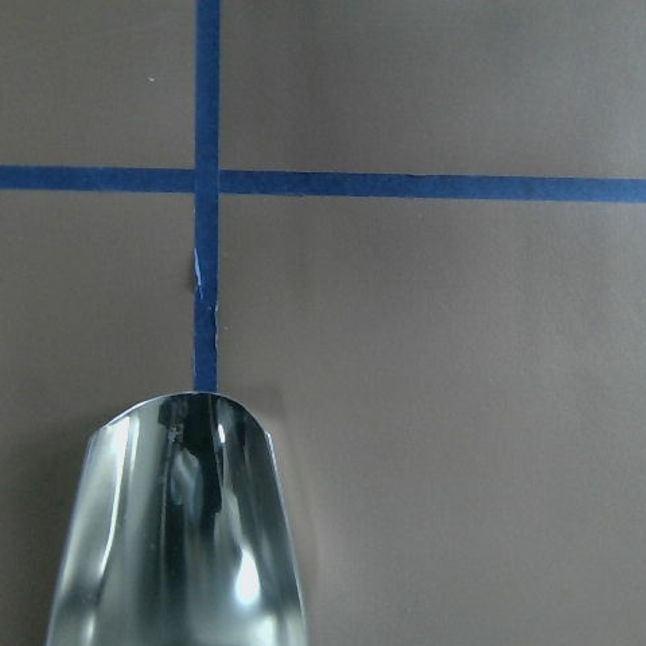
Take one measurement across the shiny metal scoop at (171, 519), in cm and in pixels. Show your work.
Real size ≈ 8.3 cm
Edges: (72, 519), (285, 519)
Apparent size = 285 - 72 = 213 px
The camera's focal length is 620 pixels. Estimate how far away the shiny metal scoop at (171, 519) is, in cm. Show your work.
Distance from the camera = focal length * real size / apparent size = 620 * 8.3 / 213 = 24.2 cm
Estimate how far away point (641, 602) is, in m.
0.28
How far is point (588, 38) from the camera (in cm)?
27.0
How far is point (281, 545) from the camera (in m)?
0.26
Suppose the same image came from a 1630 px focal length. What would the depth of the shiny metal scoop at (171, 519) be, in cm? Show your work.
Distance from the camera = focal length * real size / apparent size = 1630 * 8.3 / 213 = 63.5 cm
